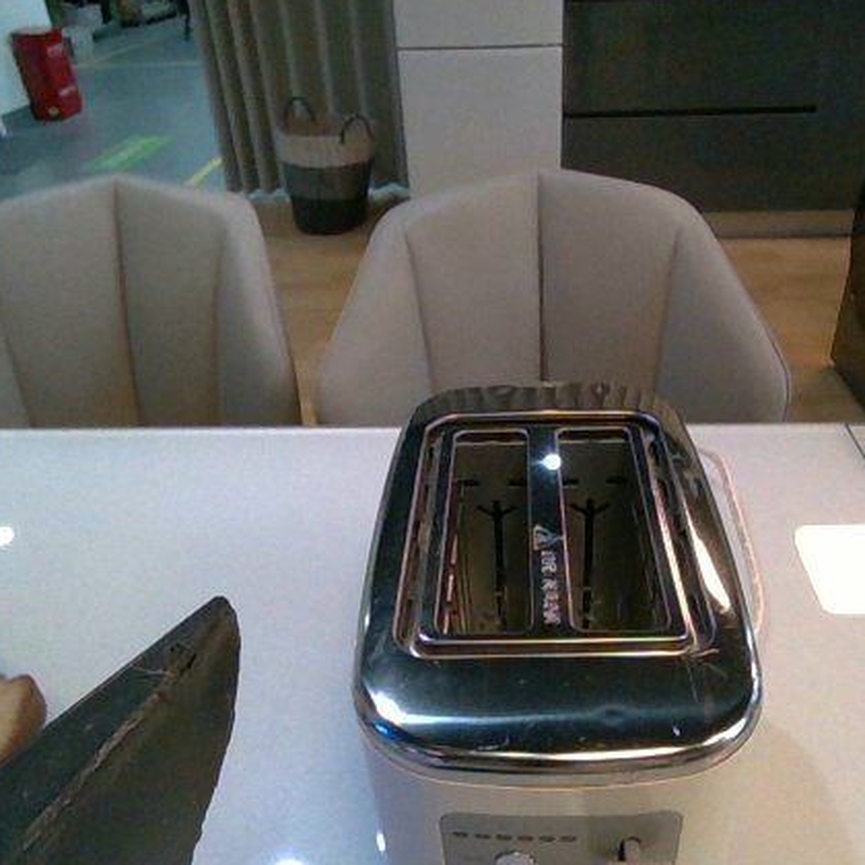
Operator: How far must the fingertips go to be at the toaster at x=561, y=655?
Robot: 20.2 centimeters
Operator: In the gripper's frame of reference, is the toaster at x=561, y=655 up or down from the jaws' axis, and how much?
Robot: 14.3 centimeters down
